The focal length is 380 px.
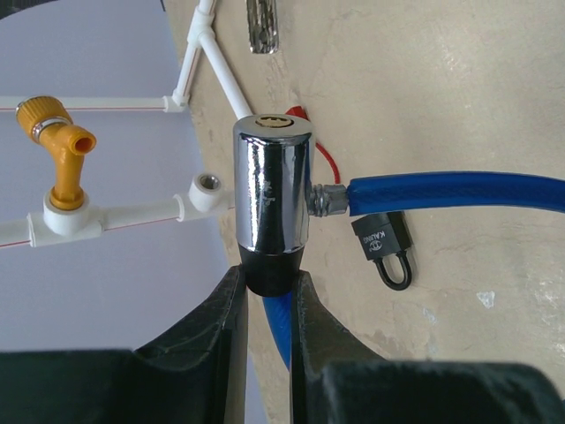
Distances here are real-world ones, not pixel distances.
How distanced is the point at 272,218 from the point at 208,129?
2.281ft

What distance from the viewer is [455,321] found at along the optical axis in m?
0.367

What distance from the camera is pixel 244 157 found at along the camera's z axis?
0.356 feet

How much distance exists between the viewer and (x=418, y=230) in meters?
0.388

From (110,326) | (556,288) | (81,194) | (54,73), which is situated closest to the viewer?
(556,288)

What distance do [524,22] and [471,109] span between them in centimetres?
7.2

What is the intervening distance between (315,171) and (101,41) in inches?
23.46

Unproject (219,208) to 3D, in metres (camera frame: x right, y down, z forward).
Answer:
(-0.078, -0.004, 0.472)

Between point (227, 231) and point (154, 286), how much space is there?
174 millimetres

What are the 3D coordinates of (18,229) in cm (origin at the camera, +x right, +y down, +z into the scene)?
(-24.6, 1.6, 35.7)

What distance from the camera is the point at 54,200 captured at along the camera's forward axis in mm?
347

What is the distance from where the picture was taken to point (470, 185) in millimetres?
117

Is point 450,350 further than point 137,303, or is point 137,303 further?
point 137,303

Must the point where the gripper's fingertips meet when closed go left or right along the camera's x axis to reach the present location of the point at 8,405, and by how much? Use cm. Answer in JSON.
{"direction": "left", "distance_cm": 1.8}

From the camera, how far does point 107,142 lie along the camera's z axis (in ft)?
2.448

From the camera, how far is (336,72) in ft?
1.486

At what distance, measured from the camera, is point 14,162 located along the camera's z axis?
2.145 feet

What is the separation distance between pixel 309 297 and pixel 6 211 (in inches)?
27.33

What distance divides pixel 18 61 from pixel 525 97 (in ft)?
2.656

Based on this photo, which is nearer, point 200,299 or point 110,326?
point 110,326

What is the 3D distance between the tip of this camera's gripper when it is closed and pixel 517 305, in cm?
27.1

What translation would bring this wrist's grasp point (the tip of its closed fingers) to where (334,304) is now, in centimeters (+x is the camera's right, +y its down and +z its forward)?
(7.5, 10.1, 36.9)

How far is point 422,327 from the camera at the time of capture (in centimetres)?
40.0

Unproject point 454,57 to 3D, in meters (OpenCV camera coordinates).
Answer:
(0.152, -0.137, 0.332)

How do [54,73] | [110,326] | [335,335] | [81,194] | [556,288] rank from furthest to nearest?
[54,73], [110,326], [81,194], [556,288], [335,335]

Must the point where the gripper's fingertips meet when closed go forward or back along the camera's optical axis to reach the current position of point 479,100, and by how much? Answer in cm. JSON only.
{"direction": "forward", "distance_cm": 17.1}
